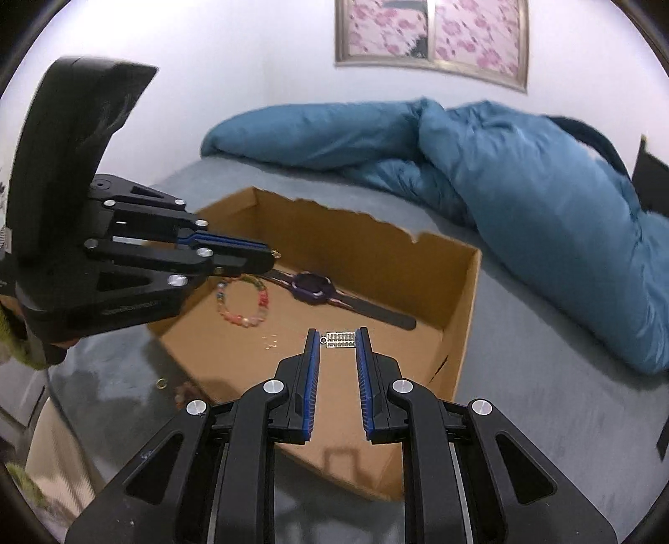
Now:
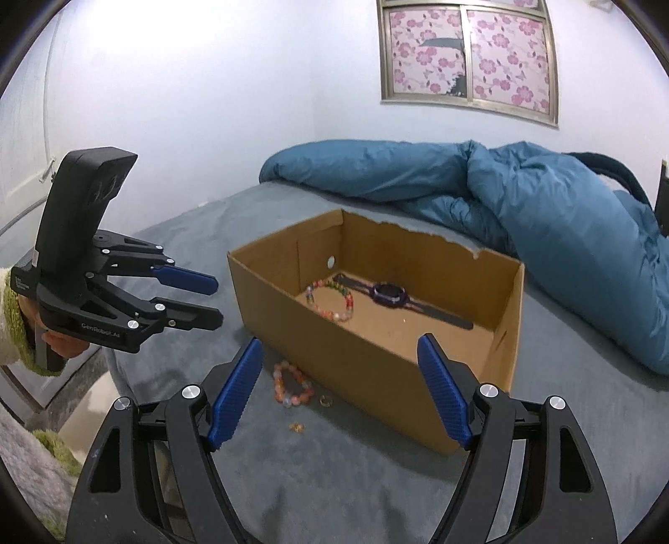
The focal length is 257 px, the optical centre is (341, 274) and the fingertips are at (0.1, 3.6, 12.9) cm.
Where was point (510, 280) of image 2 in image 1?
[462, 270]
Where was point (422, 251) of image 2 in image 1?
[348, 233]
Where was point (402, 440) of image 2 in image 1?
[315, 480]
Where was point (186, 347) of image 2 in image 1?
[102, 367]
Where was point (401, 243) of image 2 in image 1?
[323, 224]
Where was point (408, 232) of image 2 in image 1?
[328, 210]
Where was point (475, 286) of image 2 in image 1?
[417, 276]
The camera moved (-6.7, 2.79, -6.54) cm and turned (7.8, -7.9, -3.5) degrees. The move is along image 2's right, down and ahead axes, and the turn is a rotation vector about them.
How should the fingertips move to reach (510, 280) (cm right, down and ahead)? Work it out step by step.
In image 1: (462, 270)
Lens distortion: large, but it has little effect on this depth
With the camera's turn undone = (462, 270) rotated by (-7.8, 7.9, 3.5) degrees = (509, 316)
Disparity in y = 316 - 280 = 36 px
Pixels from centre = 316 - 274 = 42 px
Depth = (focal length × move down - pixels from centre × move ahead) / disparity = (257 × 2.79 - 42 × (-6.54)) / 36 = (717.03 - (-274.68)) / 36 = 991.71 / 36 = 27.5 cm
Right of the camera ≈ 21.4 cm
Down from the camera ≈ 0.8 cm
From the fingertips = (right, down, depth) - fingertips = (21.4, 0.8, 27.5) - (0.1, 3.6, 12.9) = (21.3, -2.8, 14.6) cm
Between the fingers? no
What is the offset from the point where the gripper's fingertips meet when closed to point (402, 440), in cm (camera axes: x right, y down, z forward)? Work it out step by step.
In image 1: (315, 480)
Lens distortion: too large to triangulate
Depth by eye ≈ 19.6 cm
Right of the camera ≈ 5.6 cm
Down from the camera ≈ 15.3 cm
From the fingertips = (right, down, depth) - fingertips = (5.6, 15.3, 19.6) - (0.1, 3.6, 12.9) = (5.5, 11.7, 6.7) cm
Between the fingers? no
